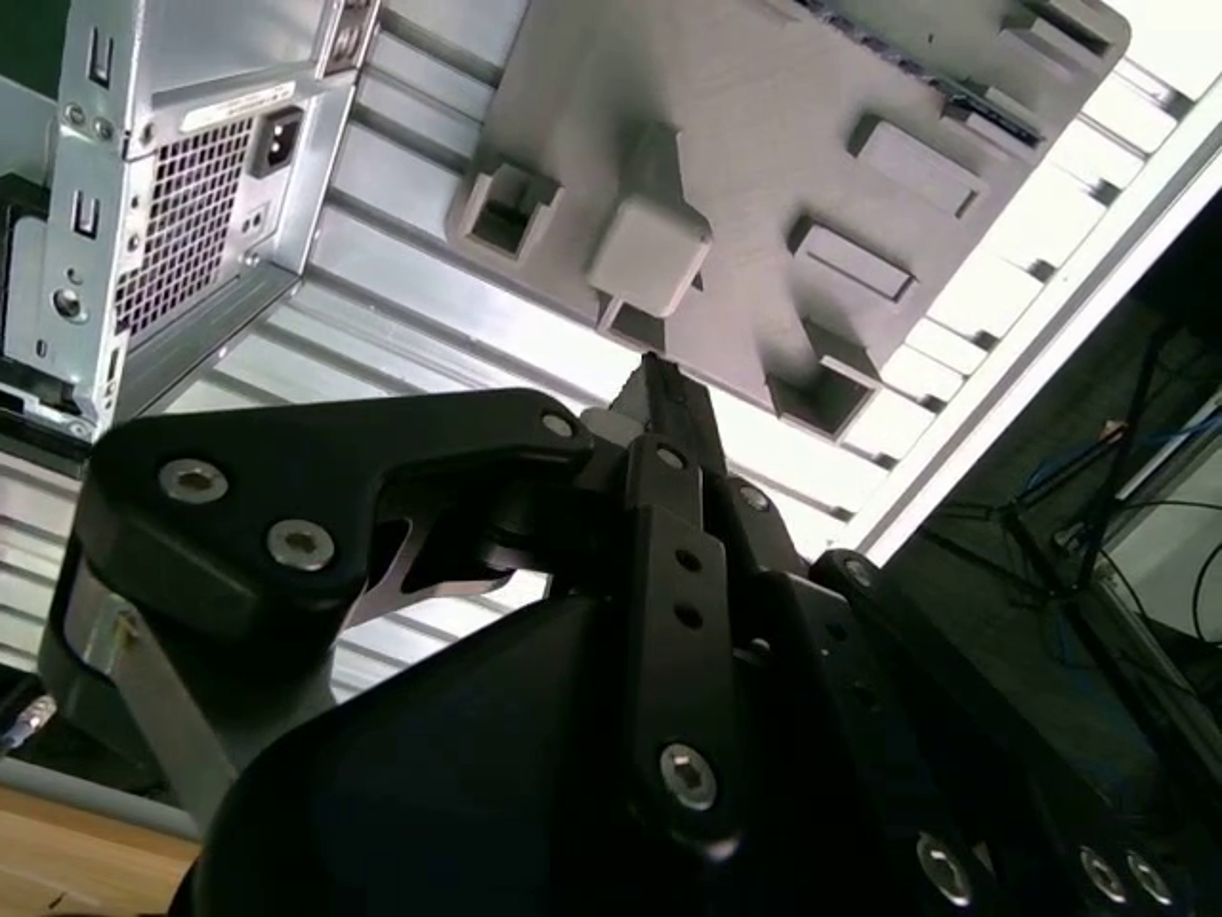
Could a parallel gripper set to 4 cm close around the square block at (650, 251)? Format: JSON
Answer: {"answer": true}
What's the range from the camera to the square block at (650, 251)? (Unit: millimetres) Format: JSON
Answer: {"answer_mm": 205}
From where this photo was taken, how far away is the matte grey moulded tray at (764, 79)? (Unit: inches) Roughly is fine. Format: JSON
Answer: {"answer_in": 12}
